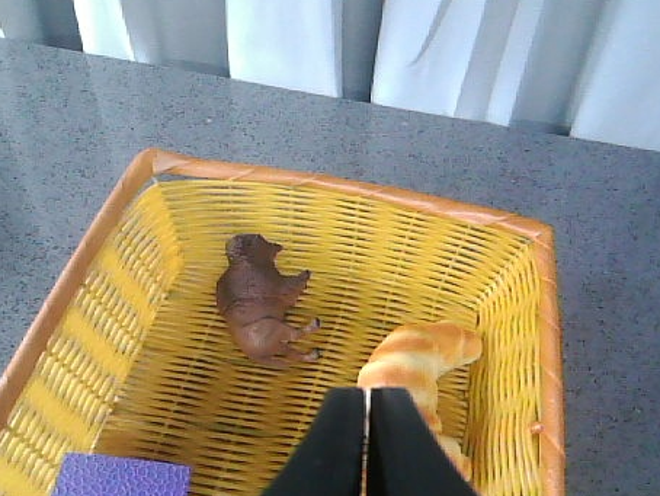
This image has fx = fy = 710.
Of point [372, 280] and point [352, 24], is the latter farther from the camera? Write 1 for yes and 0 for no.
1
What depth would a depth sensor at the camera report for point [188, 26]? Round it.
26 in
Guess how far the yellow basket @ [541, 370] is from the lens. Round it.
16 in
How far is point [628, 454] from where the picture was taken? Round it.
17 in
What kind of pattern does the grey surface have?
Fine speckles
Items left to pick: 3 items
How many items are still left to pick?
There are 3 items left to pick.
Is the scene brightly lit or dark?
Brightly lit
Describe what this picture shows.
A dark gripper reaches over a yellow woven basket holding a brown toy animal, a croissant-like item and a purple block, on a speckled grey surface with a pale curtain behind.
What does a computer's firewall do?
Filters network traffic
